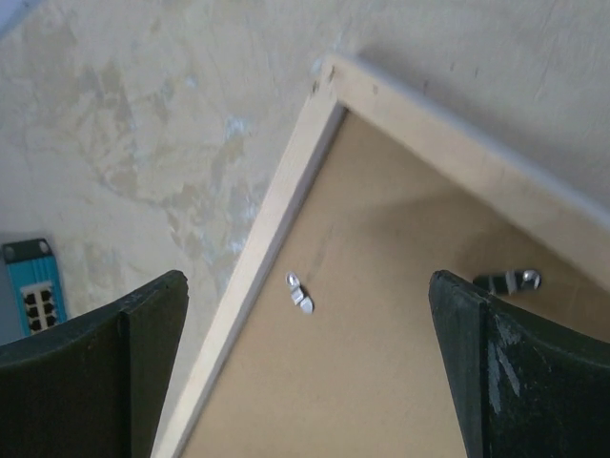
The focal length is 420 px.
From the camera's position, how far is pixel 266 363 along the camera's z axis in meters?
0.25

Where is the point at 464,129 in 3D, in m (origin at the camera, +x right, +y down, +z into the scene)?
(0.059, -0.037, 0.153)

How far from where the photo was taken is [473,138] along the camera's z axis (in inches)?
5.95

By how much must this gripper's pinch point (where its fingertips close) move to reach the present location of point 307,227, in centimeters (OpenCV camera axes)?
(0.0, -1.8, 6.2)

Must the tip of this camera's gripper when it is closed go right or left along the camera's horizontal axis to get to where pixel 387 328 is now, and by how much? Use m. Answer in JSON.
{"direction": "right", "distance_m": 0.037}

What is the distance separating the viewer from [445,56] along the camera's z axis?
15.5 cm

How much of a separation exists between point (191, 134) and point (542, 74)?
195 millimetres

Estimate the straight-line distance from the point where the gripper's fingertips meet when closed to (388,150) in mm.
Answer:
67

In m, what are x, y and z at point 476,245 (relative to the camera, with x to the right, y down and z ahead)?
(0.066, 0.006, 0.158)

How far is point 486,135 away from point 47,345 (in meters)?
0.15

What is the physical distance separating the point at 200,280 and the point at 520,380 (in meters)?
0.23

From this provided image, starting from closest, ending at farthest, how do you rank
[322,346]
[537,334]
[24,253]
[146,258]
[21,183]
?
[537,334], [322,346], [146,258], [24,253], [21,183]

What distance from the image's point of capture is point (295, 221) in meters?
0.22

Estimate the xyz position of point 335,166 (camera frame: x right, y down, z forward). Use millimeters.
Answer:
(15, -29, 194)

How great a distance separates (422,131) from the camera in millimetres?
163

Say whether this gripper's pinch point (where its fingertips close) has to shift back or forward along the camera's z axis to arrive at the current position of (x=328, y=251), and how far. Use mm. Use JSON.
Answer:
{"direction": "forward", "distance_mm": 56}

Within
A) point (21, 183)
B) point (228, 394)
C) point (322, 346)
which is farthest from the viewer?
point (21, 183)

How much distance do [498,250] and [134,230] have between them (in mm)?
269

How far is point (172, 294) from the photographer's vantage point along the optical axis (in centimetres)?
13.2

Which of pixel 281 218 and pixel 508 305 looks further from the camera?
pixel 281 218

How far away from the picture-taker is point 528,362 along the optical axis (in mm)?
81

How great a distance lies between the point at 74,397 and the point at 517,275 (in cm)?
14.1

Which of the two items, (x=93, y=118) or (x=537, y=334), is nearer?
(x=537, y=334)

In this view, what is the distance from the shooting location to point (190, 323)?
295 mm

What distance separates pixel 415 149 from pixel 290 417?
17.1cm

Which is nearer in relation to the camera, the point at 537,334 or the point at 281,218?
the point at 537,334

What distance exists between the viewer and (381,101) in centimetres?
17.2
